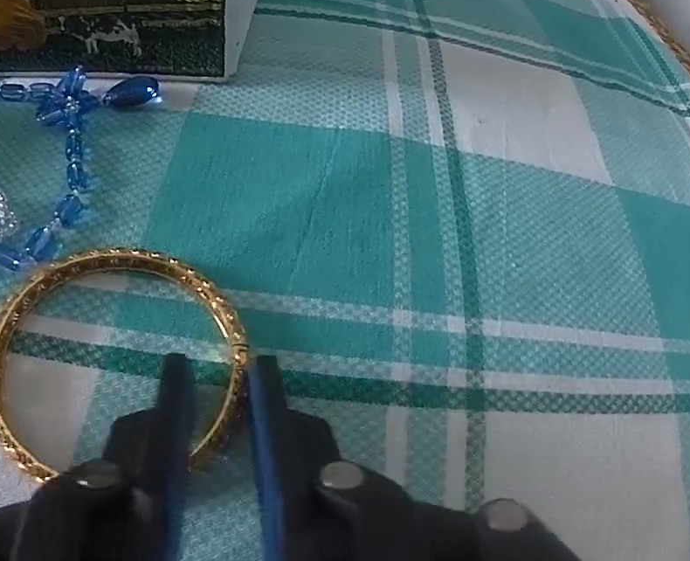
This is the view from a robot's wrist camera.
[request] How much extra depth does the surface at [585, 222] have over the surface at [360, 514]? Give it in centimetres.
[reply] 11.4 cm
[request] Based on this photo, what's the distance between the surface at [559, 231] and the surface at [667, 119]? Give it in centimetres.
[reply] 14.4 cm
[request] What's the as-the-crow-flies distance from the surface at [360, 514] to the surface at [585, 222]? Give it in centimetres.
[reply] 15.4 cm
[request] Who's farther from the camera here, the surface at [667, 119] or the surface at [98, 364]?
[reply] the surface at [667, 119]
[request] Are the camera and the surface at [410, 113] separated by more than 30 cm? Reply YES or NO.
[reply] NO
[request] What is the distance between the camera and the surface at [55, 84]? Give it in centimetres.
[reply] 16.9 cm
